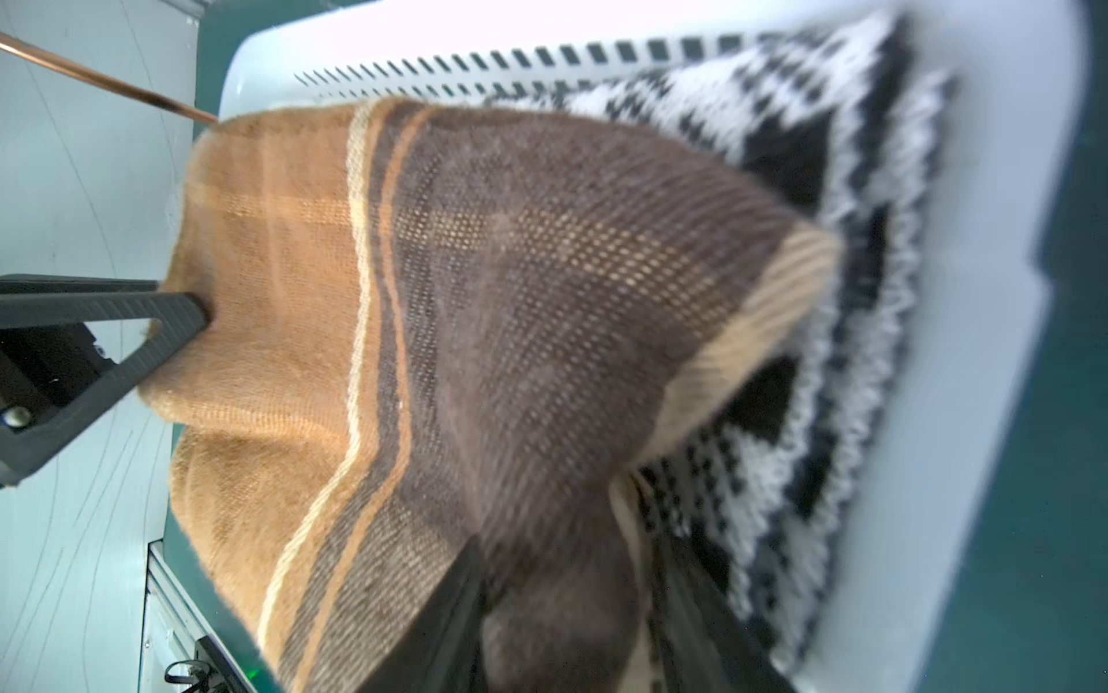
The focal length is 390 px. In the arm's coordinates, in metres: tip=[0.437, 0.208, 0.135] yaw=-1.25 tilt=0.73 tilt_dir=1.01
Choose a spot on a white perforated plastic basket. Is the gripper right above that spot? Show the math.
White perforated plastic basket: at (390, 47)
Spot straight below the gripper: (575, 568)
Error right in the picture ≈ -0.091 m
Error up in the picture ≈ 0.168 m
Picture right, in the arm's axes = (cos(yaw), sin(yaw)) = (cos(-1.25), sin(-1.25)) = (0.315, -0.949)
Picture up, in the arm's axes = (-sin(yaw), cos(yaw)) = (0.949, 0.315)
Move = error right · picture right + error up · picture up = -0.091 · (0.315, -0.949) + 0.168 · (0.949, 0.315) = (0.131, 0.139) m
New position = tip + move = (0.437, 0.208) + (0.131, 0.139) = (0.568, 0.347) m
Length of the move = √(0.131² + 0.139²) = 0.191 m
Lined up (within 0.02 m)? 0.191 ≥ 0.02, so no
